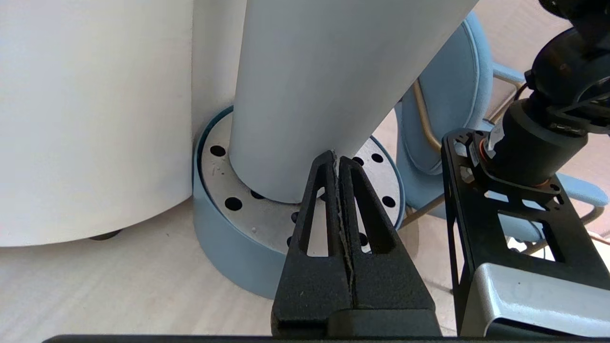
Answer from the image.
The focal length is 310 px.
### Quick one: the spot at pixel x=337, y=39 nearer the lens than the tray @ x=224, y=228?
yes

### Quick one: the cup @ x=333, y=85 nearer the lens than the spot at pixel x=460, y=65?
yes

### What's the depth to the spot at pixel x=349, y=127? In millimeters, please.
The spot at pixel x=349, y=127 sits about 116 millimeters away.

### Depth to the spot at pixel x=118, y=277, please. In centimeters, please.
Close to 15.8 centimeters.

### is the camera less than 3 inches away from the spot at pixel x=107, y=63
no

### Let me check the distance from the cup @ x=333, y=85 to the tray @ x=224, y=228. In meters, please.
Estimated: 0.084 meters.

